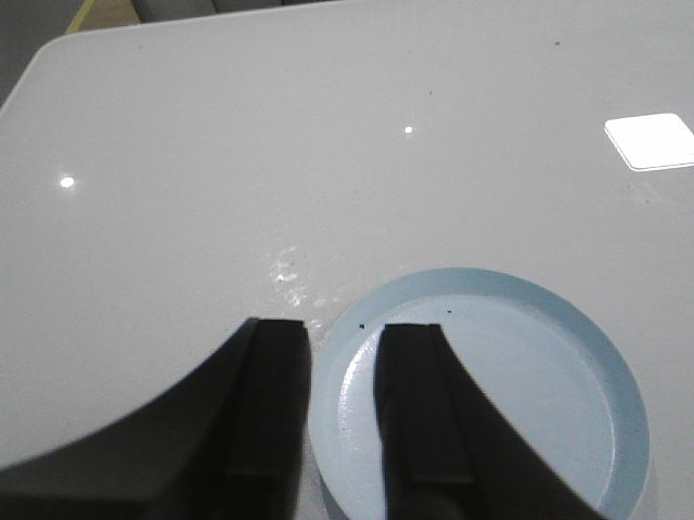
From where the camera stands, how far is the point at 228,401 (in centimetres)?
8.3

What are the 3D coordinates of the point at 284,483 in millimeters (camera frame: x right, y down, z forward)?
(-9, 33, 72)

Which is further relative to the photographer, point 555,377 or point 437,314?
point 437,314

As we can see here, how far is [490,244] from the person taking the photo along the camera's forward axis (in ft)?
1.316

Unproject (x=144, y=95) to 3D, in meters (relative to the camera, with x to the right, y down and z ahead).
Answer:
(-0.225, -0.155, 0.594)

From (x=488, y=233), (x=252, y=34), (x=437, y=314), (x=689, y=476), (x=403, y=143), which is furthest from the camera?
(x=252, y=34)

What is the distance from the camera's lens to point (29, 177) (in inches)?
20.14

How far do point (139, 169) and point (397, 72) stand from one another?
284 millimetres

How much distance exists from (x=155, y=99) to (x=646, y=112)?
49.4 centimetres

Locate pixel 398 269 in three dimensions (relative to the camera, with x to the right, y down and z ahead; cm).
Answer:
(3.7, 2.5, 39.2)

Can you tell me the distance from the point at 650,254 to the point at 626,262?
20 mm

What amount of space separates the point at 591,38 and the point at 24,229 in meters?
0.596

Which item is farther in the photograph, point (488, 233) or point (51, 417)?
point (488, 233)

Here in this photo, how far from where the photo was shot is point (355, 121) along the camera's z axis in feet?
1.714

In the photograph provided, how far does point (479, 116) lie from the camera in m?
0.509

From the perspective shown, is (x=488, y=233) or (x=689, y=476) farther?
(x=488, y=233)

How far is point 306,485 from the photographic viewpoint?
0.295 m

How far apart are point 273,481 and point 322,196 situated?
15.30 inches

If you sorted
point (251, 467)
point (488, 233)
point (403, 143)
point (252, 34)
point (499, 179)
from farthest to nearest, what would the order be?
1. point (252, 34)
2. point (403, 143)
3. point (499, 179)
4. point (488, 233)
5. point (251, 467)

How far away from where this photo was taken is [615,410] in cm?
30.8

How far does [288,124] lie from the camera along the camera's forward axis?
530 millimetres

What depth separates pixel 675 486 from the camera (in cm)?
27.8

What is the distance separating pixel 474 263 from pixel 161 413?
333 millimetres
